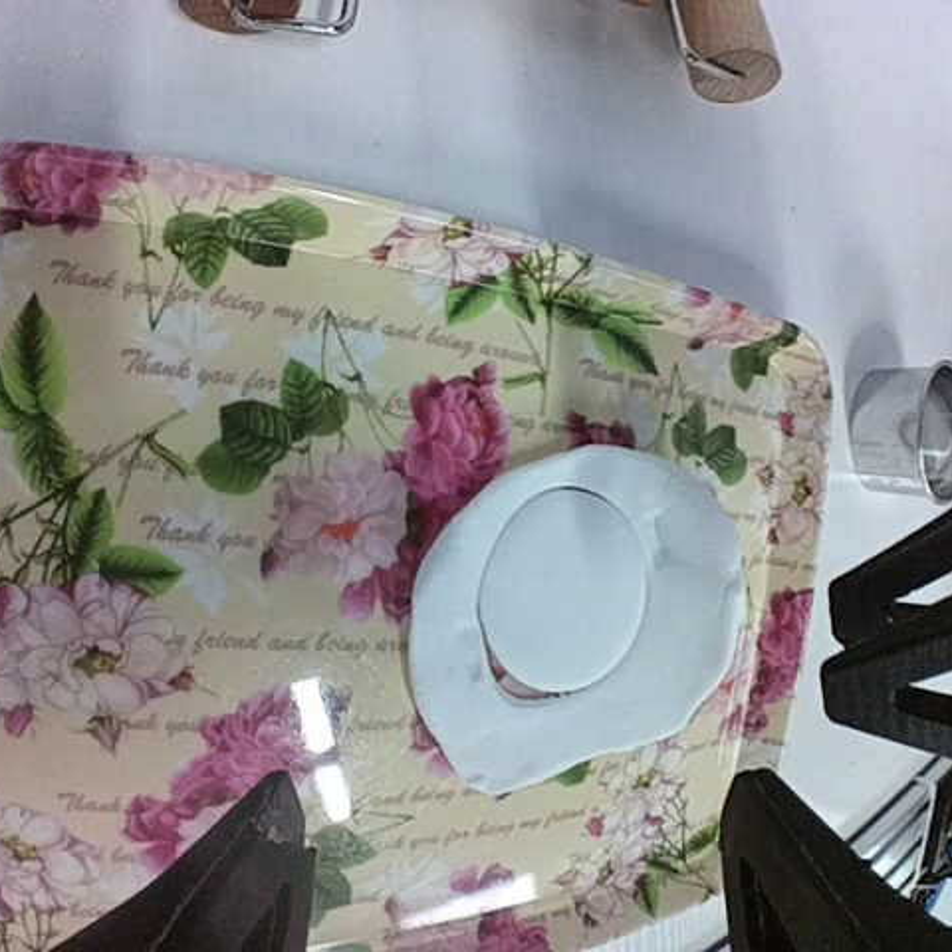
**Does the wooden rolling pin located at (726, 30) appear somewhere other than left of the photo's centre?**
yes

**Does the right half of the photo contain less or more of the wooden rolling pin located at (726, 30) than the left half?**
more

